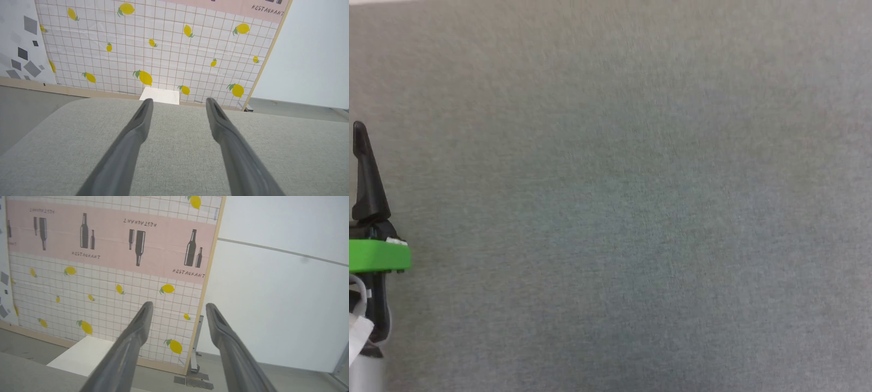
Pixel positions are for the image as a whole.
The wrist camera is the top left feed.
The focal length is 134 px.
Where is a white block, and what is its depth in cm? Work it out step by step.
Pixel: (160, 95)
Endpoints: (142, 92), (179, 97)
Size in the image = √((179 − 142)² + (97 − 92)²) = 37 px
True size ≈ 22.4 cm
Distance from the camera = focal length × true size ÷ size in the image = 134 × 22.4 ÷ 37 = 81.1 cm
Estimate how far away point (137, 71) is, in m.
0.815
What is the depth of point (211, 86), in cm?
85.3
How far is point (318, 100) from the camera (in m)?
1.115
